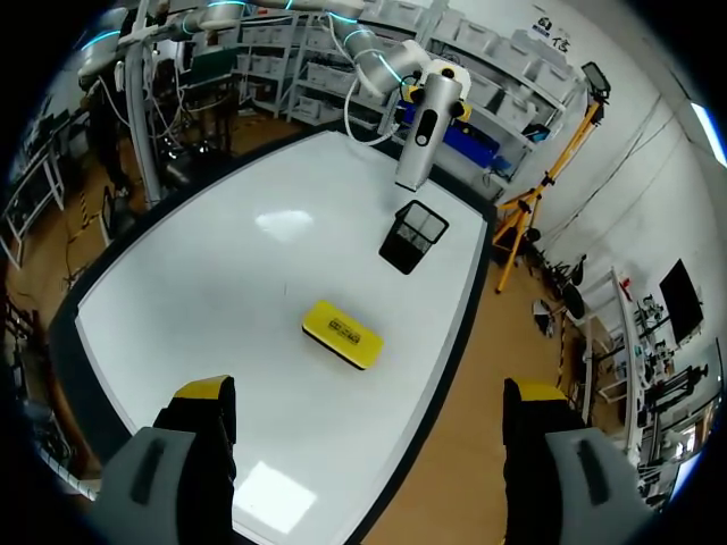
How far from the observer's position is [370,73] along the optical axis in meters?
0.380

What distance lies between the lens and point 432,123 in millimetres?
262

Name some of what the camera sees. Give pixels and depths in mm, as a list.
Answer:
- eraser (342,332): 309 mm

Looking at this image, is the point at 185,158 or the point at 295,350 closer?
the point at 295,350

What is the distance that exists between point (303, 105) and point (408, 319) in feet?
8.722

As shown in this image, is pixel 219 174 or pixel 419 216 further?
pixel 219 174

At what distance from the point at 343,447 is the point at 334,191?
1.592ft

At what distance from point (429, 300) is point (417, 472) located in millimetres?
1021

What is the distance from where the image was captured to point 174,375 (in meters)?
0.224

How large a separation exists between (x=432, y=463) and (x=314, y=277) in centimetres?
114.2

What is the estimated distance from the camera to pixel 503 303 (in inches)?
64.15

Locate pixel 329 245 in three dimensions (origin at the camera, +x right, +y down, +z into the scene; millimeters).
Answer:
(-70, -57, 419)

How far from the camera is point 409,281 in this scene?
1.405 feet

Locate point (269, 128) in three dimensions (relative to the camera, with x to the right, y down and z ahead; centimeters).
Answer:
(-105.3, -157.5, 201.4)

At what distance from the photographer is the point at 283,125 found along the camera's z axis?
83.33 inches

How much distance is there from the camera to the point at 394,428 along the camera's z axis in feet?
0.922

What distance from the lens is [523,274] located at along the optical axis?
1.926 metres
